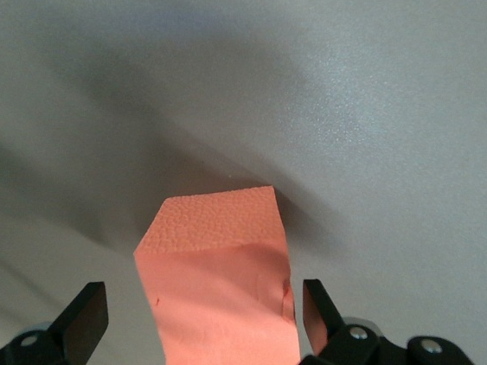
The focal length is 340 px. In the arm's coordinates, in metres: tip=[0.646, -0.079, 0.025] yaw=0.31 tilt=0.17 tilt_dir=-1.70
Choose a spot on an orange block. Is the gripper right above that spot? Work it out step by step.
Orange block: pixel (216, 283)
Spot straight below the gripper: (205, 294)
Error right in the picture ≈ 0.009 m
Error up in the picture ≈ 0.024 m
Picture right, in the arm's axes = (cos(yaw), sin(yaw)) = (cos(0.31), sin(0.31)) = (0.952, 0.305)
Picture up, in the arm's axes = (-sin(yaw), cos(yaw)) = (-0.305, 0.952)
Move = error right × picture right + error up × picture up = 0.009 × (0.952, 0.305) + 0.024 × (-0.305, 0.952) = (0.001, 0.026) m
Target = tip + move = (0.646, -0.079) + (0.001, 0.026) = (0.647, -0.053) m
Length of the move = √(0.001² + 0.026²) = 0.026 m
Lined up (within 0.02 m)? 0.026 ≥ 0.02, so no
